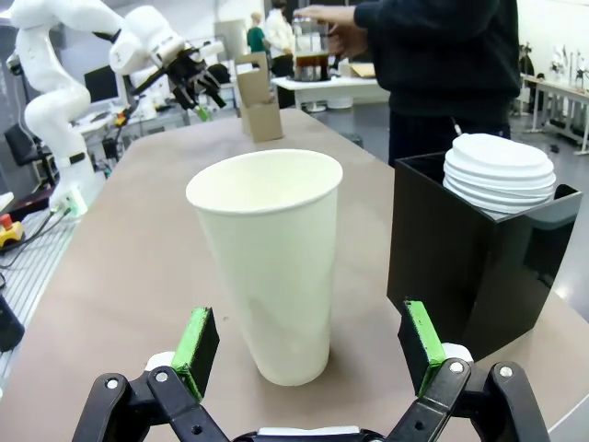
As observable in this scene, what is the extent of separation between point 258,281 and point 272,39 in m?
4.572

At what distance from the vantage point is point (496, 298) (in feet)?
0.636

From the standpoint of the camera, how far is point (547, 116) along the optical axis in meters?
4.024

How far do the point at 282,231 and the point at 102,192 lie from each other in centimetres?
66.5

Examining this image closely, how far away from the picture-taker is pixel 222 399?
235mm

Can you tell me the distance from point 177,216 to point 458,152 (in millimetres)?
431

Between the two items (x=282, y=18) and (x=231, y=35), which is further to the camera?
(x=231, y=35)

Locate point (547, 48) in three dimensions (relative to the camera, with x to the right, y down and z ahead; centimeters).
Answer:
(472.8, -337.0, 431.2)

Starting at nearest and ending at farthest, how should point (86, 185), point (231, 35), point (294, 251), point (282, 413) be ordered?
point (294, 251) → point (282, 413) → point (86, 185) → point (231, 35)

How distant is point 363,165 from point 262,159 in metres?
0.440

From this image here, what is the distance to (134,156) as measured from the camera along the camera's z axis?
88.9 cm

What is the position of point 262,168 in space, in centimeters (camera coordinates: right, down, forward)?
(-2.2, -4.0, 22.3)

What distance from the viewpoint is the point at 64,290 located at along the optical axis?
1.218 ft

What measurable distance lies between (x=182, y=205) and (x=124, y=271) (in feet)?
0.598

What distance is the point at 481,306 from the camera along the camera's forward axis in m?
0.191

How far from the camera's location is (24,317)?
52.5 centimetres

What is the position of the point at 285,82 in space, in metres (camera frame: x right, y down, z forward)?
(-0.058, -0.932, 2.012)

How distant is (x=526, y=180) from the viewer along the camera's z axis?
0.589 feet

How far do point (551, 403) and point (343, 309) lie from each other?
0.212 m

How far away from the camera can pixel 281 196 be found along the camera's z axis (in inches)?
9.01

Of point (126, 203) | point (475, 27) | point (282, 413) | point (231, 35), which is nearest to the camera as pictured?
point (282, 413)

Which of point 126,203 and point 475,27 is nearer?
point 475,27

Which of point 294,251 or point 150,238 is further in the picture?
point 150,238
